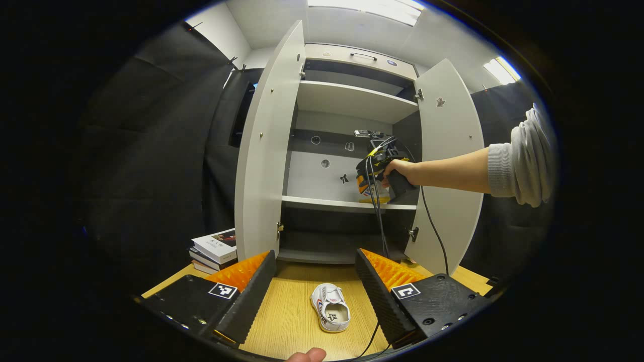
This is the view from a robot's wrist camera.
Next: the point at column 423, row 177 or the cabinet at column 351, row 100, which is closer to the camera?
The point at column 423, row 177.
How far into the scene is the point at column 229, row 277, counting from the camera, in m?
Around 0.084 meters.
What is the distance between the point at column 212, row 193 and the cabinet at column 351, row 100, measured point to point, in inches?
Around 37.7 inches.
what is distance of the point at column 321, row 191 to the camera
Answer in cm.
Around 71.7 centimeters.
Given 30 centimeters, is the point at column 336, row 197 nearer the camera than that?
No.
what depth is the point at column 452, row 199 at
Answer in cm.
Around 30.8 centimeters.
